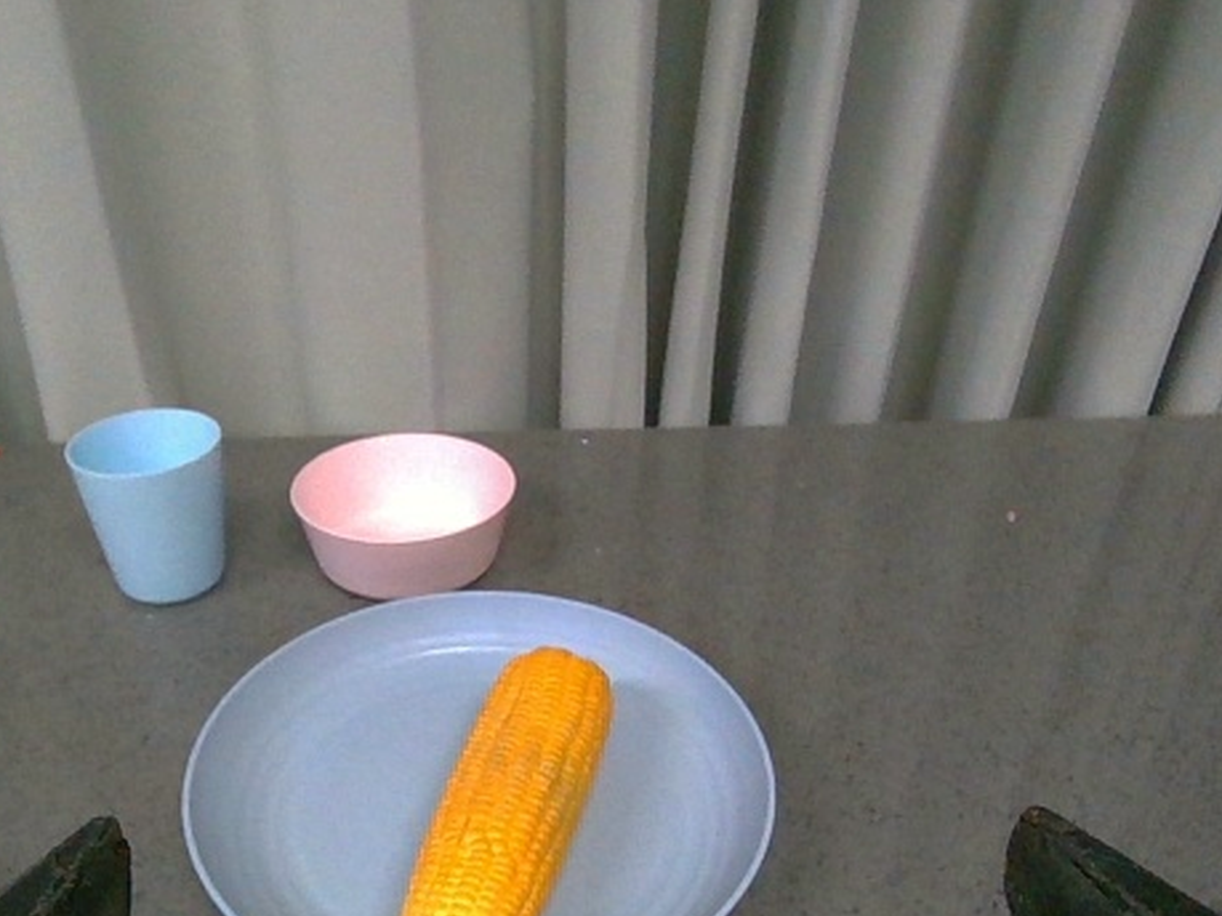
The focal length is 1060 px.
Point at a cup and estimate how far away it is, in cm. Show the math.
Pixel: (166, 536)
Opposite edges: (140, 411), (151, 603)
Apparent size = sqrt((151 - 140)^2 + (603 - 411)^2) = 192 px
Real size: about 10.1 cm
Depth = focal length * real size / apparent size = 1060 * 10.1 / 192 = 55.8 cm
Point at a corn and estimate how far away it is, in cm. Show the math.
Pixel: (520, 784)
Opposite edges: (439, 803), (565, 853)
Apparent size = sqrt((565 - 439)^2 + (853 - 803)^2) = 136 px
Real size: about 4.6 cm
Depth = focal length * real size / apparent size = 1060 * 4.6 / 136 = 35.9 cm
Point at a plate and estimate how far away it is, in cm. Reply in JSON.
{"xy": [320, 765], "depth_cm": 43.5}
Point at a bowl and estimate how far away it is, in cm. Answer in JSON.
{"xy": [403, 512], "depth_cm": 60.0}
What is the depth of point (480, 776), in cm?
37.1
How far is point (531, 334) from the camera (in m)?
0.70
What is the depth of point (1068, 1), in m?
0.58
